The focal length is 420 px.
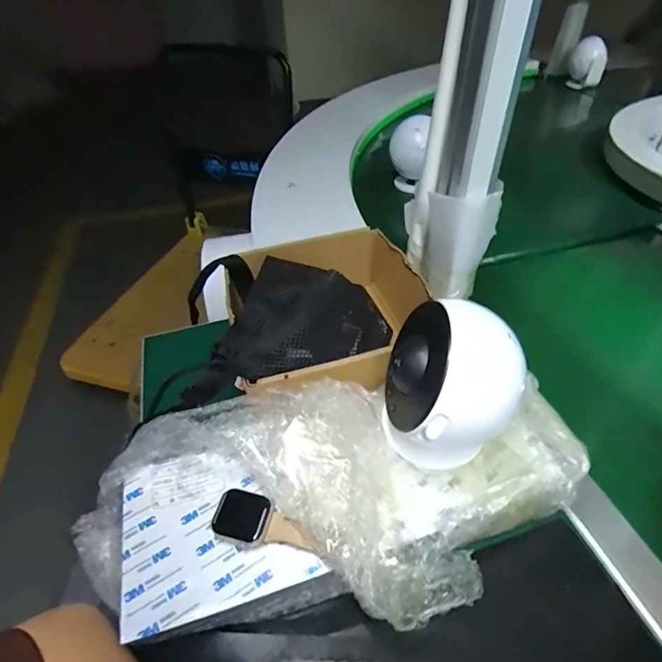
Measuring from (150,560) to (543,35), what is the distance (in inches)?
68.85

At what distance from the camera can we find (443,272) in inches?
17.75

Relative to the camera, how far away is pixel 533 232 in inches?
39.86

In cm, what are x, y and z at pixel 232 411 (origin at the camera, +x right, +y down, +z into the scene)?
(-8.2, 6.7, 34.6)

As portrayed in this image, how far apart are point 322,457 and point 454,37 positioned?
368mm

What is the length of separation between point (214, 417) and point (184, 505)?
0.07 m

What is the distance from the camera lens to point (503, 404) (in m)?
0.27

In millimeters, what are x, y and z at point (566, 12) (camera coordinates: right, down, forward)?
(740, -1000, 1315)

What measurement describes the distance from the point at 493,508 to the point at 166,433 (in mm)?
265

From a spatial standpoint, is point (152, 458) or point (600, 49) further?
point (600, 49)

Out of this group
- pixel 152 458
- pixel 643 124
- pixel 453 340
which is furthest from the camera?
pixel 643 124

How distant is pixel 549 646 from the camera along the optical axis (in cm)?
28.9

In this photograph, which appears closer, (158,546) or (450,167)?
(158,546)

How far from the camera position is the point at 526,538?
1.085 feet

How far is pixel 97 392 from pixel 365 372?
3.837ft

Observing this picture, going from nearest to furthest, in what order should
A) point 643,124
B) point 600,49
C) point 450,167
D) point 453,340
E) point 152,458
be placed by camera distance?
1. point 453,340
2. point 152,458
3. point 450,167
4. point 643,124
5. point 600,49

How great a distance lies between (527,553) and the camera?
32.4cm

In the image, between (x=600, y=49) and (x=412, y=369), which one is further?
(x=600, y=49)

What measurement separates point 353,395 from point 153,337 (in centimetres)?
29.9

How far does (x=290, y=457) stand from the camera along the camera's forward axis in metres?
0.32

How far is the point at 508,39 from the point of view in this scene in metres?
0.31

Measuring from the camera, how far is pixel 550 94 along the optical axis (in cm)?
139.3

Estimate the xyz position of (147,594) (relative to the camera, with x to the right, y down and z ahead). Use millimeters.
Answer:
(-124, 178, 279)
